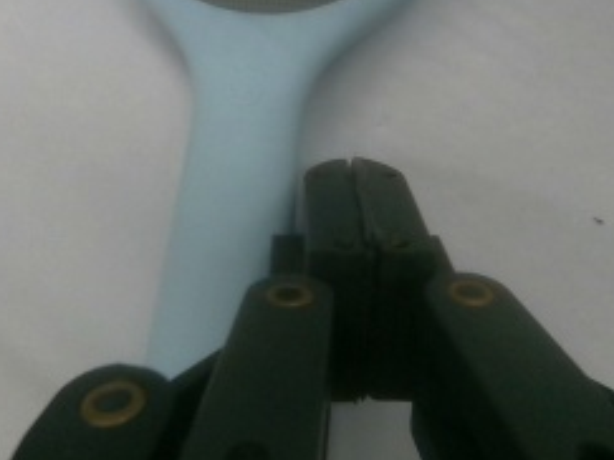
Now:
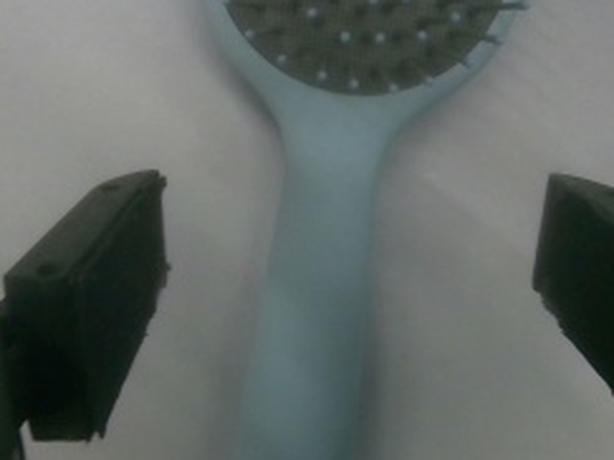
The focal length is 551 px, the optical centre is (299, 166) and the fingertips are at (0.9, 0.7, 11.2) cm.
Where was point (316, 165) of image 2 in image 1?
[221, 98]
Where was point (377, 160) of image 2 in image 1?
[298, 91]
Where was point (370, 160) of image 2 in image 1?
[288, 90]
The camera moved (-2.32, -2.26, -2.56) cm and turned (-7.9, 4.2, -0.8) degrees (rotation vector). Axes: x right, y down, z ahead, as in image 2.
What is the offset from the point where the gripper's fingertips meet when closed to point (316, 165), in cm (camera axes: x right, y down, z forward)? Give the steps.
Match in image 1: (221, 98)
Lens distortion: small
With the camera's turn undone = (221, 98) rotated by (7.9, -4.2, 0.8) degrees = (178, 16)
Parallax in y = 16 - 165 = -149 px
Pixels from centre = 16 - 166 = -150 px
Depth = (focal length * move down - pixels from centre * move ahead) / parallax = (551 * (-2.26) - (-150) * (-2.56)) / (-149) = (-1245.26 - 384) / (-149) = -1629.26 / (-149) = 10.9 cm
Right of the camera = (x - centre x) * depth / focal length = (316 - 299) * 10.9 / 551 = 0.3 cm
Down from the camera = (y - centre y) * depth / focal length = (165 - 166) * 10.9 / 551 = 0.0 cm
From the fingertips = (right, down, depth) - fingertips = (0.3, 0.0, 10.9) - (0.9, 0.7, 11.2) = (-0.6, -0.7, -0.3) cm
Is that point where the fingertips would close? yes
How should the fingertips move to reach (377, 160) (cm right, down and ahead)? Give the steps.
Match in image 1: (298, 91)
Lens distortion: small
With the camera's turn undone = (298, 91) rotated by (7.9, -4.2, 0.8) degrees = (258, 11)
Parallax in y = 11 - 160 = -149 px
Pixels from centre = 11 - 166 = -155 px
Depth = (focal length * move down - pixels from centre * move ahead) / parallax = (551 * (-2.26) - (-155) * (-2.56)) / (-149) = (-1245.26 - 396.8) / (-149) = -1642.06 / (-149) = 11.0 cm
Right of the camera = (x - centre x) * depth / focal length = (377 - 299) * 11.0 / 551 = 1.6 cm
Down from the camera = (y - centre y) * depth / focal length = (160 - 166) * 11.0 / 551 = -0.1 cm
From the fingertips = (right, down, depth) - fingertips = (1.6, -0.1, 11.0) - (0.9, 0.7, 11.2) = (0.7, -0.8, -0.2) cm
Is that point where the fingertips would close? yes
